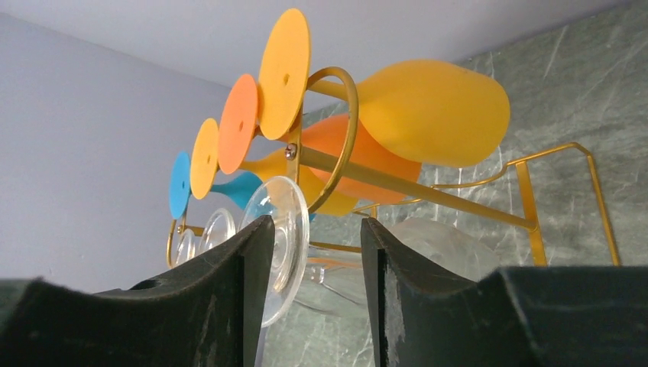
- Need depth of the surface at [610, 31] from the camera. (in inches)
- I'd say 13.9 inches.
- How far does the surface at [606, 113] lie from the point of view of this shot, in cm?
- It's roughly 34.2 centimetres from the lens.
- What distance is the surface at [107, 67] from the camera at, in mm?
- 673 millimetres.
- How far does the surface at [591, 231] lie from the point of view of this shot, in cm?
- Estimated at 33.4 centimetres.
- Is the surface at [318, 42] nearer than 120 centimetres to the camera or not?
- Yes
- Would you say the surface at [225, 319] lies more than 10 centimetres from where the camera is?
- No
